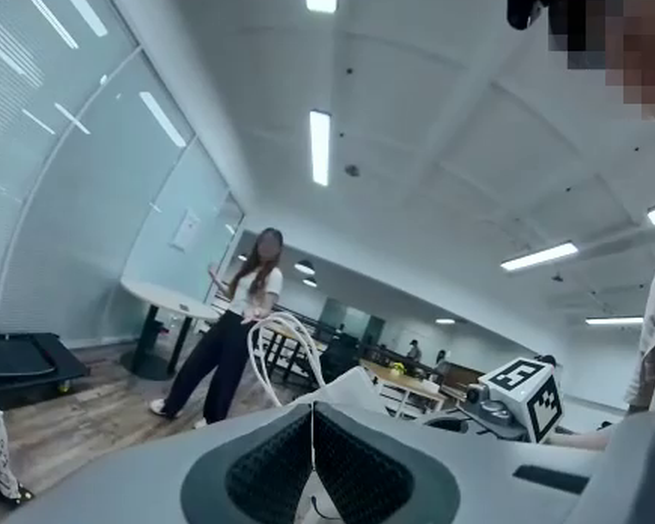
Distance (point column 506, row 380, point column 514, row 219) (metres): 4.39
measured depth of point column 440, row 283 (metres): 4.43
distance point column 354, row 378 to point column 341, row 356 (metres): 3.37
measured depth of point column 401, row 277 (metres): 4.39
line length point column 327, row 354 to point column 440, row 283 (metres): 2.75
